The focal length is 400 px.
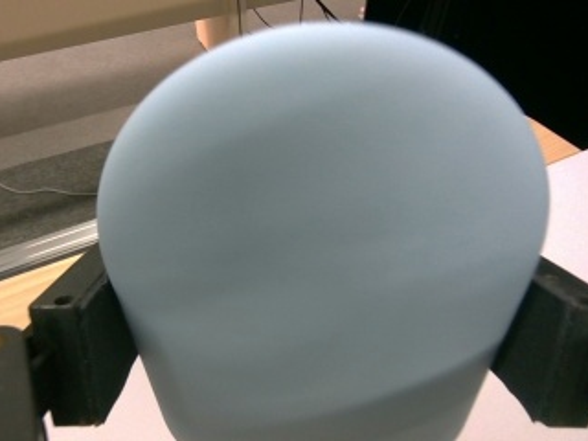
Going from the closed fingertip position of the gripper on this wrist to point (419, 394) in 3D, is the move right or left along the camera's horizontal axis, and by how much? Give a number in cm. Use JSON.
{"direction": "right", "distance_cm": 2.2}

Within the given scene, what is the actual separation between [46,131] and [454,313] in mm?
1726

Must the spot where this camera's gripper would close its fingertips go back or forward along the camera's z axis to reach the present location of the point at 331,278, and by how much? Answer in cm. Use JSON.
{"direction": "back", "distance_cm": 4.9}

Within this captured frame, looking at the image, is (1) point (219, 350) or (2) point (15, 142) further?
(2) point (15, 142)

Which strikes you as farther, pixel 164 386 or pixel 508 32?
pixel 508 32

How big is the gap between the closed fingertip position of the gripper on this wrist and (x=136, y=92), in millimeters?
1763

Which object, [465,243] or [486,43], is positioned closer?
[465,243]

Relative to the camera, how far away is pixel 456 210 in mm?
63

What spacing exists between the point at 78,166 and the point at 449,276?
1.494 meters

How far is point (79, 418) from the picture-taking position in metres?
0.069

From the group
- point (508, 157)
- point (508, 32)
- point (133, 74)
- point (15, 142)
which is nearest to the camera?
point (508, 157)

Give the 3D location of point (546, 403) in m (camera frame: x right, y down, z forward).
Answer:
(0.045, 0.033, 0.074)

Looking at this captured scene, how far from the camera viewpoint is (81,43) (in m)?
1.228

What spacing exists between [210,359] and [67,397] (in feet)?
0.087

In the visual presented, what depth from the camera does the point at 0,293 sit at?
0.966ft

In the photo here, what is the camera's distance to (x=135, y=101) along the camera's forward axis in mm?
1601

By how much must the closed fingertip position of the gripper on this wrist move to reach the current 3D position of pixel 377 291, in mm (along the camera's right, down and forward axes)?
(12, 4, -47)

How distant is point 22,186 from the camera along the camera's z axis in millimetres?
1255

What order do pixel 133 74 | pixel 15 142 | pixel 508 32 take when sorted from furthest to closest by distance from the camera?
pixel 133 74
pixel 15 142
pixel 508 32

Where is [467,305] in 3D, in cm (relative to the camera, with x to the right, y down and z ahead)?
(3.0, 1.5, 7.0)

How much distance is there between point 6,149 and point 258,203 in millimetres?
1698

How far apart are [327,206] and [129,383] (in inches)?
8.96

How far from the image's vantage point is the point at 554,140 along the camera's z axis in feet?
1.424

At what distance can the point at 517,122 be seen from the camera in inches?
2.47

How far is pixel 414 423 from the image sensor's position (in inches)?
3.21

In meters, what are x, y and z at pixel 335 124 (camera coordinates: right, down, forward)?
(0.006, -0.014, 0.057)
